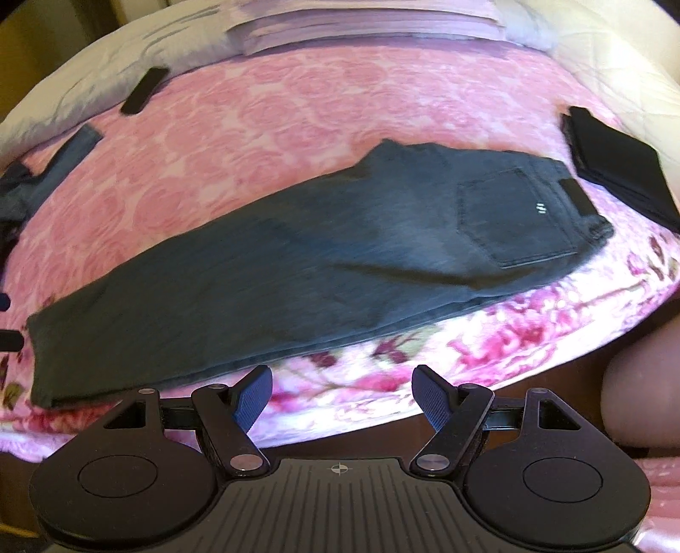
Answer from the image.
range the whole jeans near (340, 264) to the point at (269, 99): 40.0 centimeters.
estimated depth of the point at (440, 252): 32.6 centimeters.
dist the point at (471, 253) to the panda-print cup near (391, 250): No panda-print cup in view.
